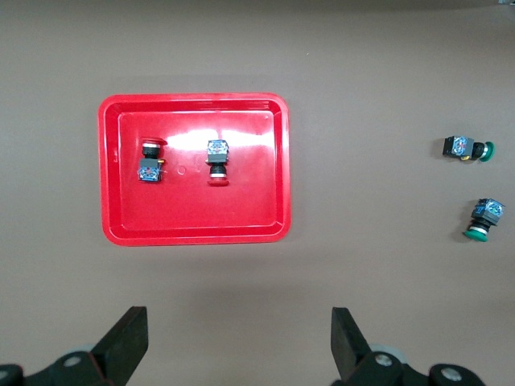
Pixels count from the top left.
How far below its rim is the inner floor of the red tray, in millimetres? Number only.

29

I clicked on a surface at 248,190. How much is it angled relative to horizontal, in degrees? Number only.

0

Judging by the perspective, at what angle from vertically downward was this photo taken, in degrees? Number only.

3

